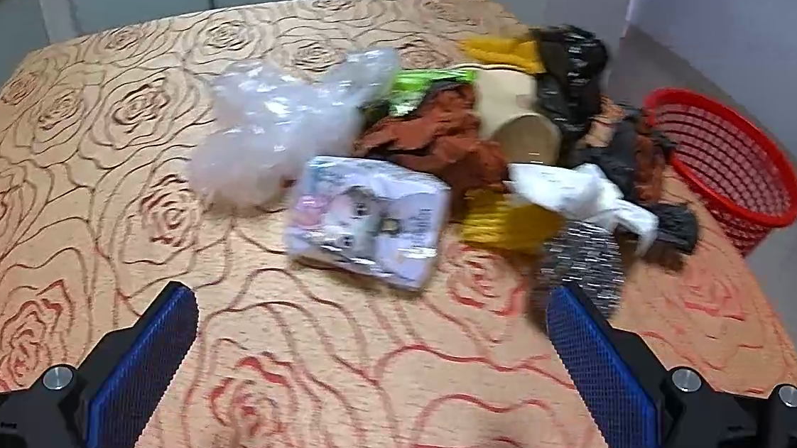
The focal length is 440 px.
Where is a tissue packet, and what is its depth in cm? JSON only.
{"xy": [359, 216], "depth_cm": 21.4}
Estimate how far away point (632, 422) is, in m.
0.060
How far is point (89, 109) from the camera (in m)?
0.341
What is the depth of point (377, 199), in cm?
21.3
